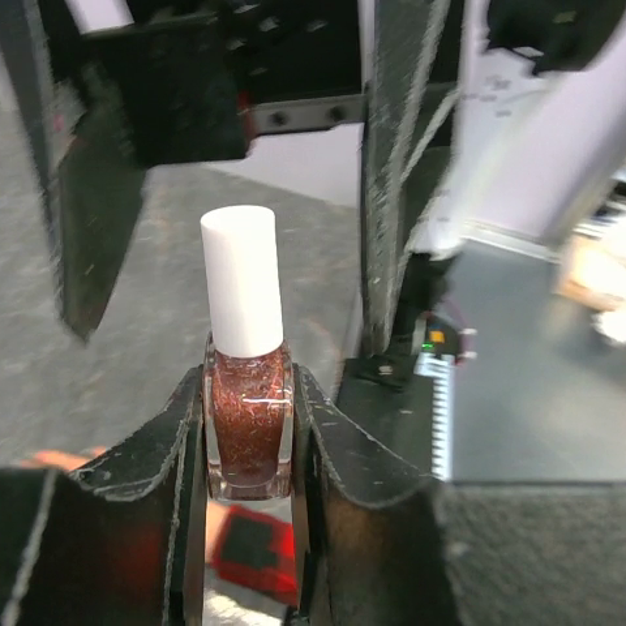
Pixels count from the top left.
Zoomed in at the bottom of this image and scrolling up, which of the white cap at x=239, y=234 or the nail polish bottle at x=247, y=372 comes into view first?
the nail polish bottle
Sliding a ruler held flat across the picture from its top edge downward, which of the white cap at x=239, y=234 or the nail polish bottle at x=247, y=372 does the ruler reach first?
the white cap
